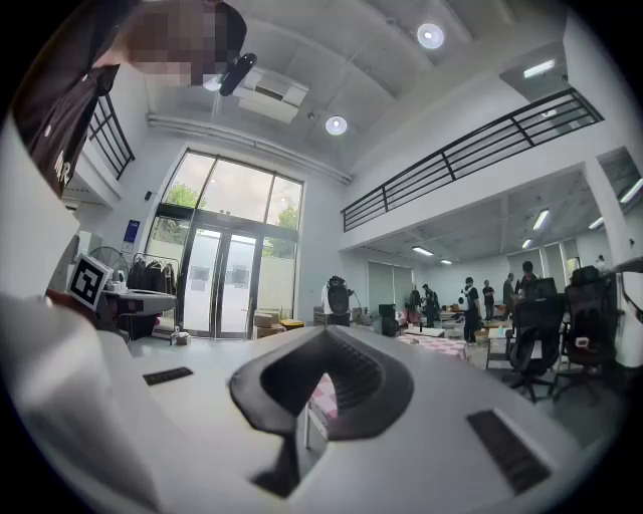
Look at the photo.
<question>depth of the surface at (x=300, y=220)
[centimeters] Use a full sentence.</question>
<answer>The surface at (x=300, y=220) is at a depth of 402.6 cm.</answer>
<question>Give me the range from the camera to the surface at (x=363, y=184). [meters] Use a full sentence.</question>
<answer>The camera is separated from the surface at (x=363, y=184) by 4.160 m.</answer>
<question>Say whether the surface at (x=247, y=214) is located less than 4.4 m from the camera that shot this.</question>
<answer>Yes</answer>
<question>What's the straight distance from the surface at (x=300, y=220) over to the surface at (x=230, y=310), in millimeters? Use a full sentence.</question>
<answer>Between the surface at (x=300, y=220) and the surface at (x=230, y=310), the distance is 2814 mm.</answer>
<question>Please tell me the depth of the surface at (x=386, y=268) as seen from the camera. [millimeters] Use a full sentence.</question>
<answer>The surface at (x=386, y=268) is at a depth of 5503 mm.</answer>
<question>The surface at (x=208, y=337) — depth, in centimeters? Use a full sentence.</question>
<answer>From where the picture was taken, the surface at (x=208, y=337) is about 242.0 cm away.</answer>
